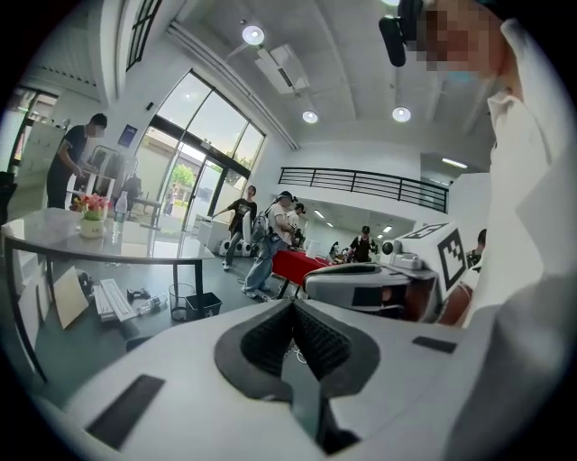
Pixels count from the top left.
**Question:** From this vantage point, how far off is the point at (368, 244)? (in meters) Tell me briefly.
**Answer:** Seen from the camera, the point at (368, 244) lies at a depth of 2.846 m.

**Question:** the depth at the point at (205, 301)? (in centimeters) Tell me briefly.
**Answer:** The point at (205, 301) is at a depth of 100.8 cm.

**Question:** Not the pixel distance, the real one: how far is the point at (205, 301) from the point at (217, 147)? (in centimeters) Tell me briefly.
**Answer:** Taking depth into account, the point at (205, 301) and the point at (217, 147) are 445.3 cm apart.

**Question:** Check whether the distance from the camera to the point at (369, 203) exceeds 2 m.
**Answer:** yes

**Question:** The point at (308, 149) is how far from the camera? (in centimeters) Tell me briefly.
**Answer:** The distance from the camera to the point at (308, 149) is 531.6 cm.

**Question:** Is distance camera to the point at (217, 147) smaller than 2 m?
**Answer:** no

